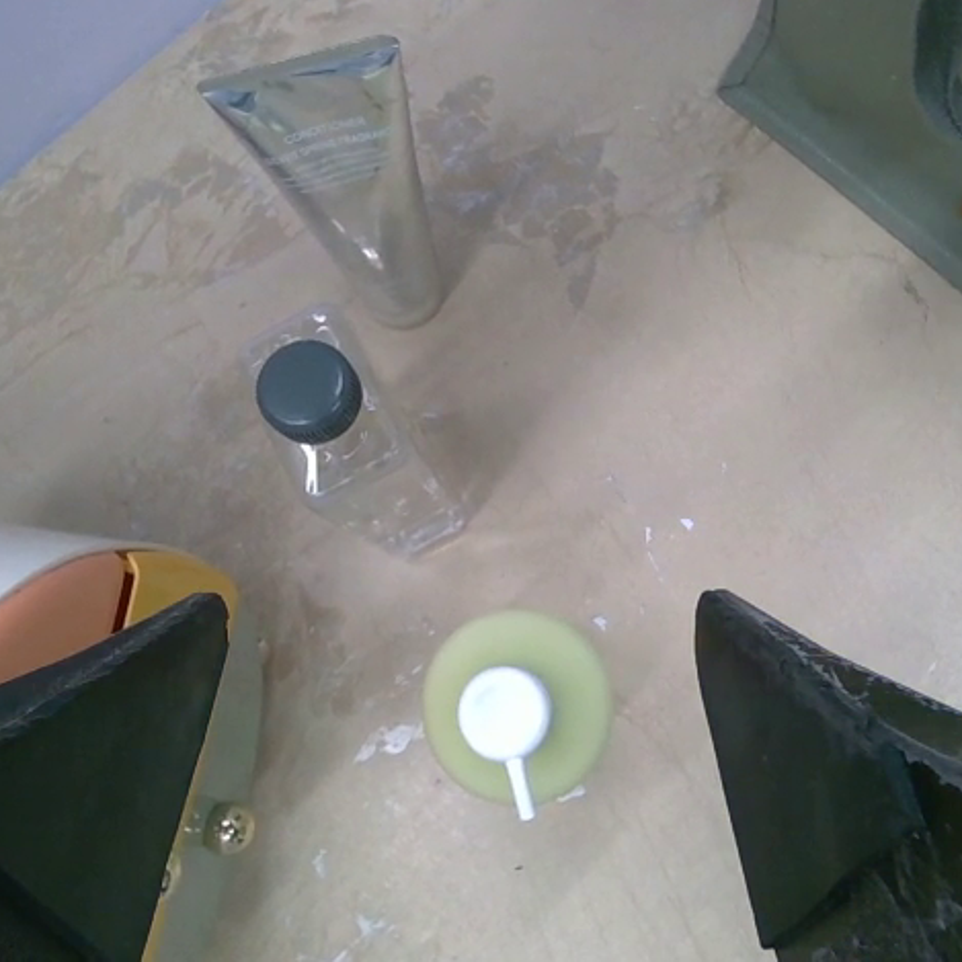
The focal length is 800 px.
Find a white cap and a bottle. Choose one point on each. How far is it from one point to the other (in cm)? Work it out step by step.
White cap: pixel (503, 714), depth ≈ 26.0 cm
Bottle: pixel (357, 468), depth ≈ 29.2 cm
Difference across the image ≈ 9.6 cm
Depth difference = 29.2 - 26.0 = 3.2 cm
Straight-line distance = √(difference across the image² + depth difference²) = √(9.6² + 3.2²) = 10.1 cm
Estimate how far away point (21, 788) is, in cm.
8.4
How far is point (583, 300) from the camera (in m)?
0.471
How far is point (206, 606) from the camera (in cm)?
14.0
